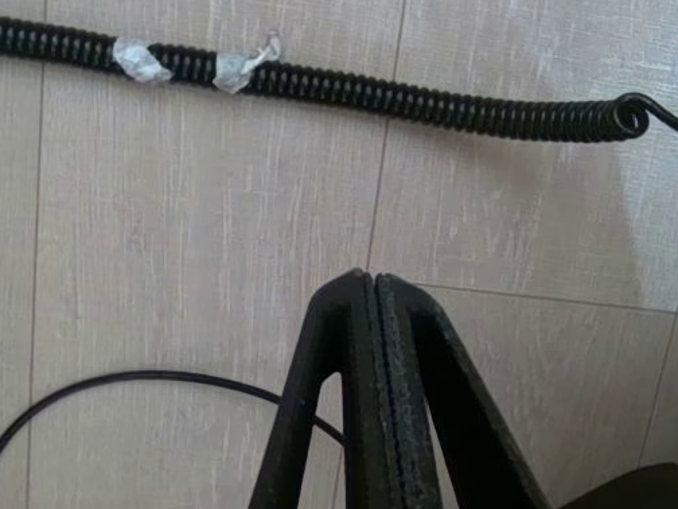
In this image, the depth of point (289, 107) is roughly 21.0 inches.
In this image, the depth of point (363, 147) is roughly 21.3 inches.
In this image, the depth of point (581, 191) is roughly 21.9 inches.
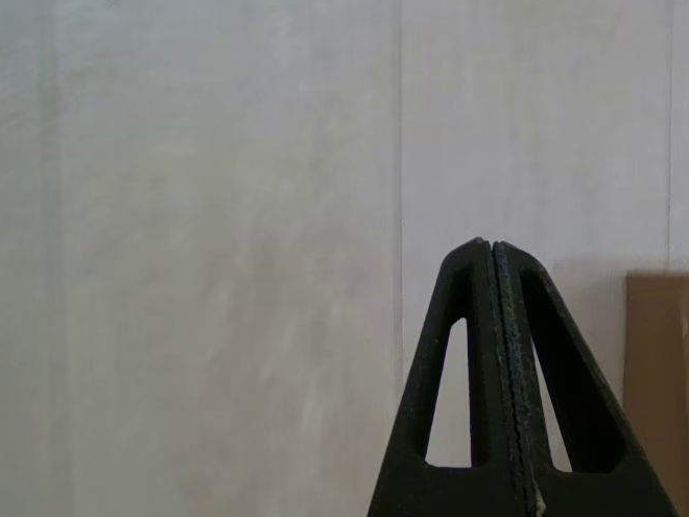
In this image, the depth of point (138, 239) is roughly 17.5 inches.
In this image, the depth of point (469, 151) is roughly 18.7 inches.
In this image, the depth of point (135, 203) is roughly 17.5 inches.
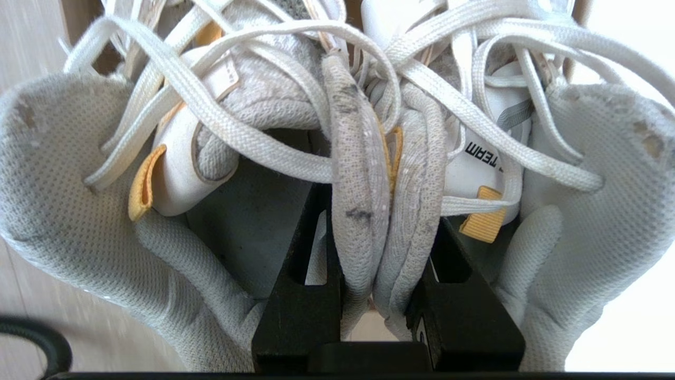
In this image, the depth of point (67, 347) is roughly 14.1 inches.
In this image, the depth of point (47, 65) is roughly 13.5 inches.
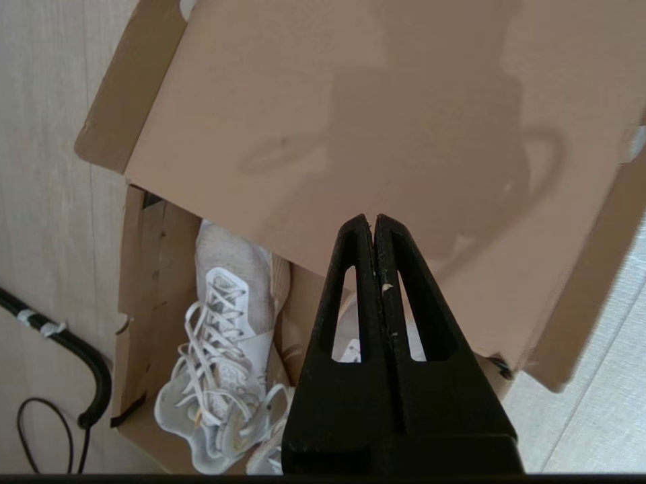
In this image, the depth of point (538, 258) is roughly 9.8 inches.
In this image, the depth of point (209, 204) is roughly 13.3 inches.
